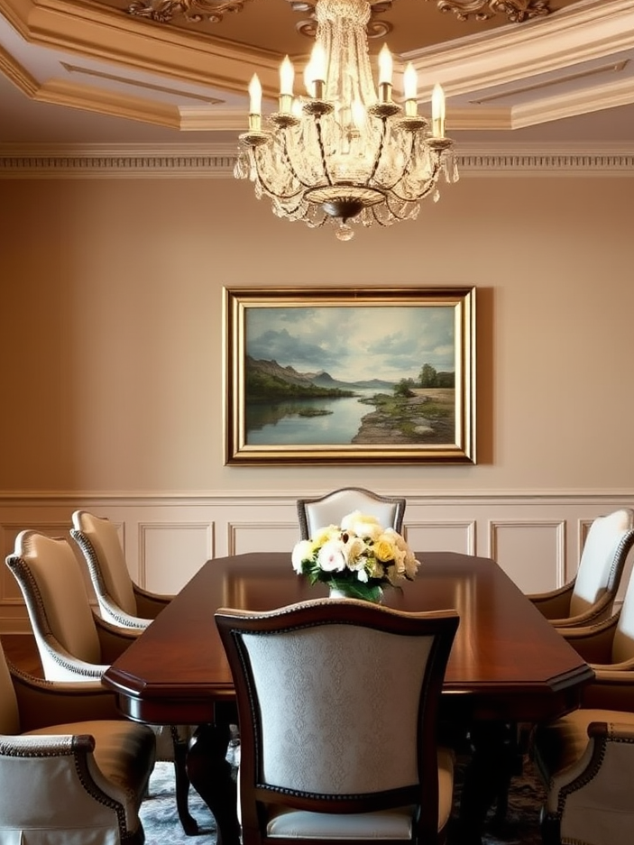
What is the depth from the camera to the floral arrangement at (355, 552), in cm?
282.2
